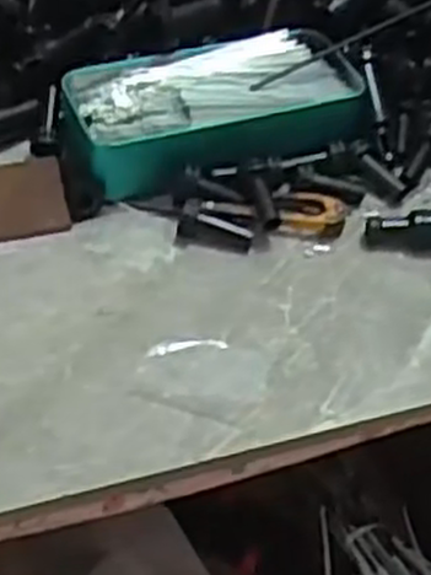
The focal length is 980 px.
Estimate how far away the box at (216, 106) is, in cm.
51.2
